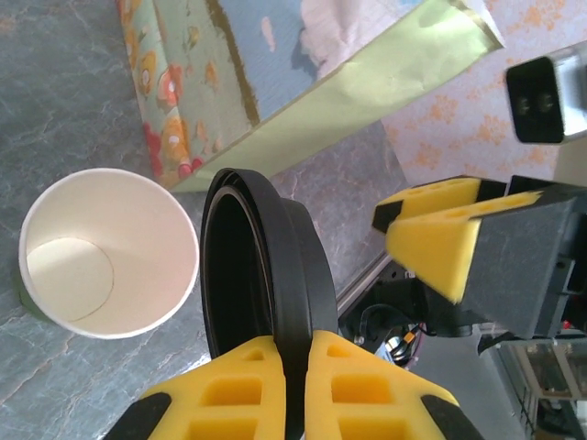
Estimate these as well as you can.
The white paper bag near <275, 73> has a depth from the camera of 8.8 in.
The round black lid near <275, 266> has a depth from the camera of 3.3 in.
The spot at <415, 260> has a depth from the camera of 6.2 in.
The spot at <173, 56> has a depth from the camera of 11.7 in.
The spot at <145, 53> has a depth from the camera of 12.6 in.
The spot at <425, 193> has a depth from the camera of 7.9 in.
